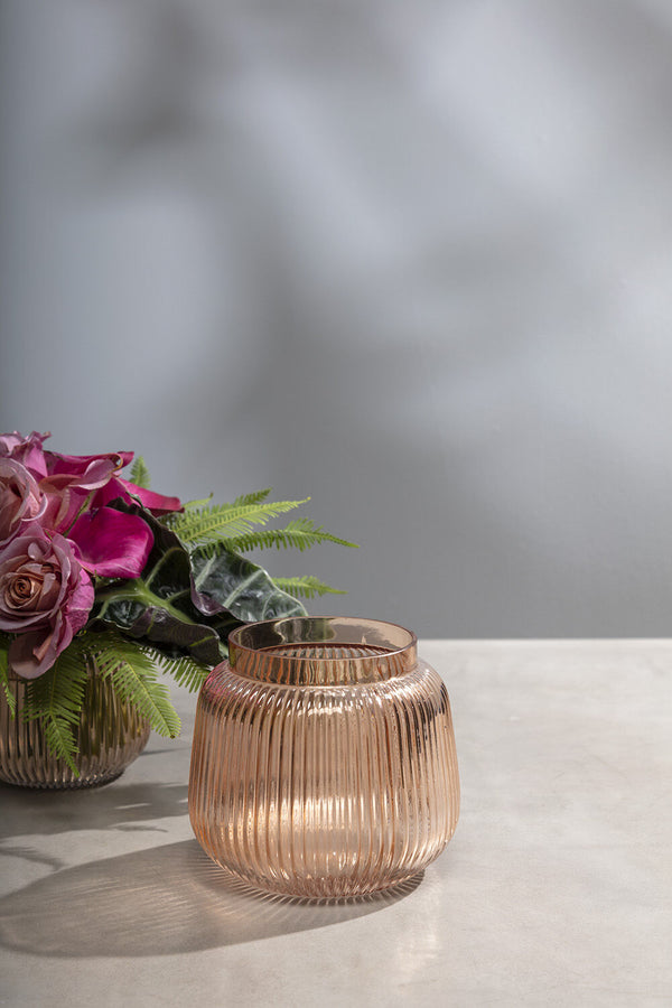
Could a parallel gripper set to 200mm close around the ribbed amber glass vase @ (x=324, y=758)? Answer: Yes
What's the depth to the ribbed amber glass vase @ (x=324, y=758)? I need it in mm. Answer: Somewhere near 832mm.
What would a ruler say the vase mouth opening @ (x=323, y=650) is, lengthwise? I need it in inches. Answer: Roughly 4.6in.
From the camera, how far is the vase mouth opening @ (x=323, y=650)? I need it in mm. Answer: Around 912mm.
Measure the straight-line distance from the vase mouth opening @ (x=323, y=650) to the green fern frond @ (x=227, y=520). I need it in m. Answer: Just about 0.172m.
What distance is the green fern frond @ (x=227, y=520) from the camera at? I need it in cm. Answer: It's about 104.7cm away.
